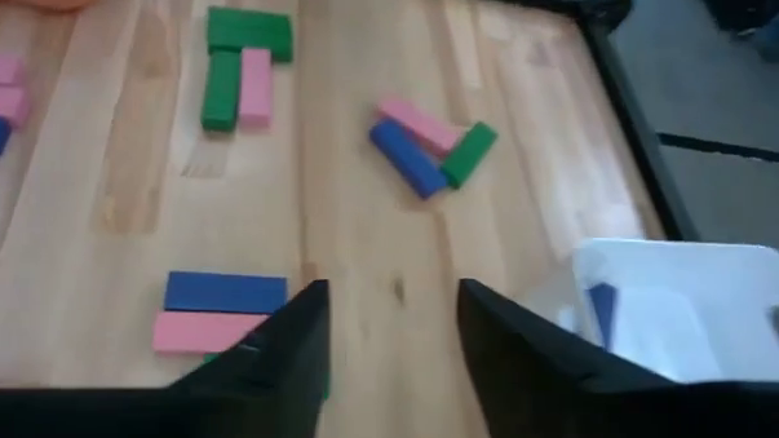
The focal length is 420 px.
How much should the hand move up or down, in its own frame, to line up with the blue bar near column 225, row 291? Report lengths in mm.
down by 75 millimetres
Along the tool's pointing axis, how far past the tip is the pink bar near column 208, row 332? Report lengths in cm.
12.0 centimetres
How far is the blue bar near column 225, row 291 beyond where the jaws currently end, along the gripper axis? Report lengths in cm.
14.0 centimetres
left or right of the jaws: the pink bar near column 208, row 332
left
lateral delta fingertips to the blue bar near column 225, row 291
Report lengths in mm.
left by 98 millimetres
